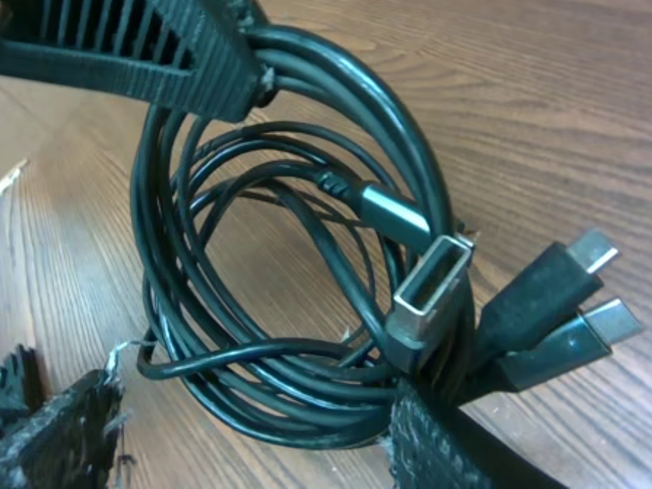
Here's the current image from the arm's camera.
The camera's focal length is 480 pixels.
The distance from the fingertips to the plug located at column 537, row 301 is 59 mm.
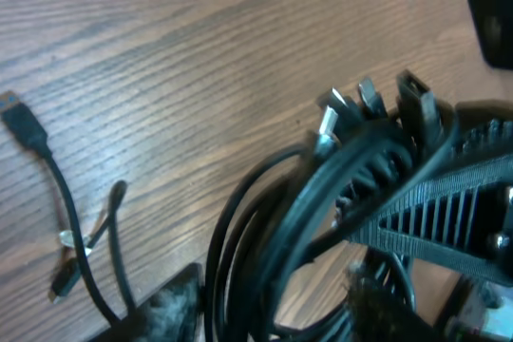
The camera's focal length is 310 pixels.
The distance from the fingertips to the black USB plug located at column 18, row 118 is 200 mm.
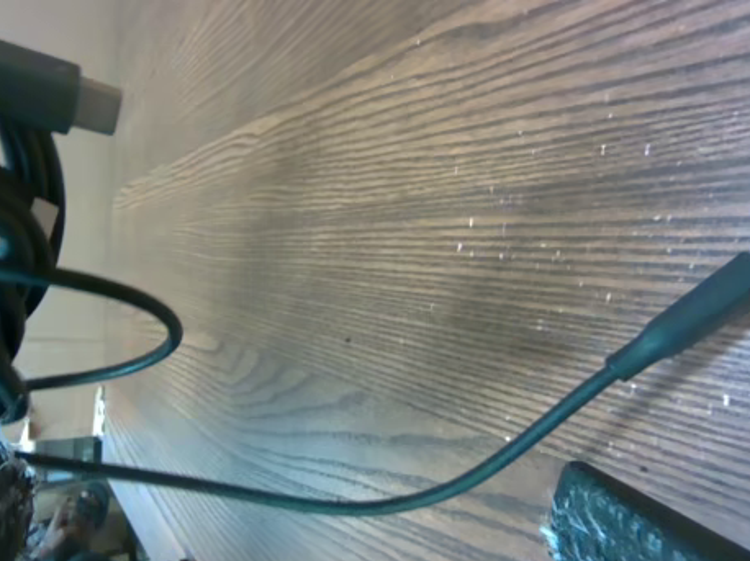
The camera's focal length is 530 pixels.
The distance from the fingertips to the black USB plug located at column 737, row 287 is 113 mm.
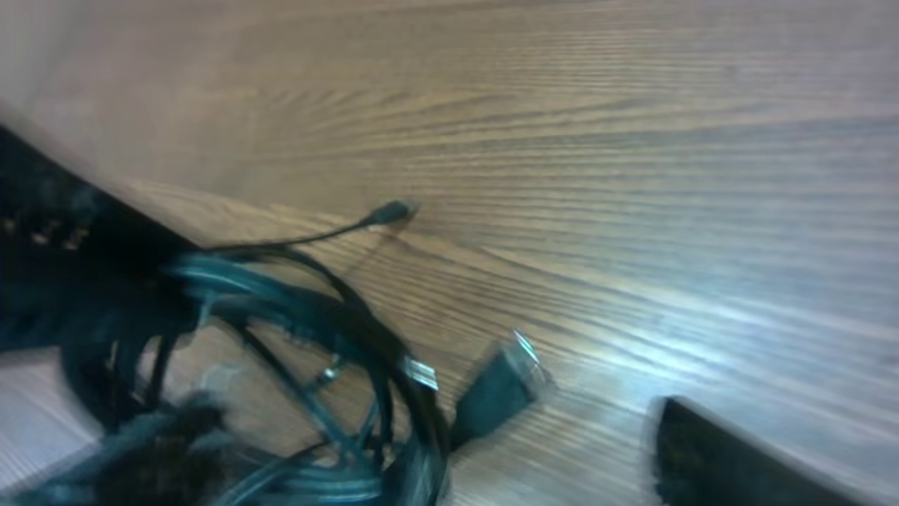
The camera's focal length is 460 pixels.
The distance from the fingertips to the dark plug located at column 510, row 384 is 32 mm.
